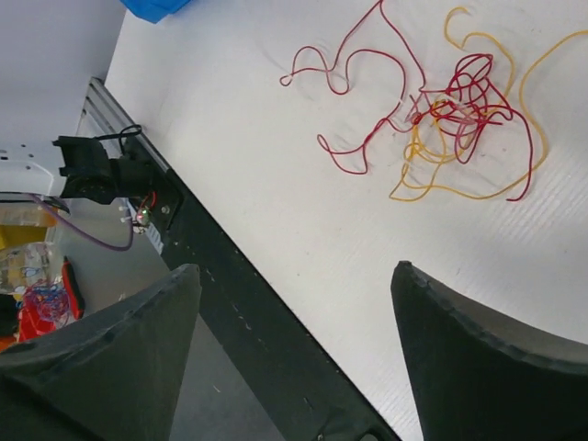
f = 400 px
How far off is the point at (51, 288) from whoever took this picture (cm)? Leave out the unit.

89.5

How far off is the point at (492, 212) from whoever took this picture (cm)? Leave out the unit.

33.0

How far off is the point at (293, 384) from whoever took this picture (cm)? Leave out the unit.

47.6

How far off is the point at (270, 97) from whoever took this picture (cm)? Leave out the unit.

49.3

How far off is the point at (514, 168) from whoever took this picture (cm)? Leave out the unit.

31.9

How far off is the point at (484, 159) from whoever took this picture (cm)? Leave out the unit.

33.4

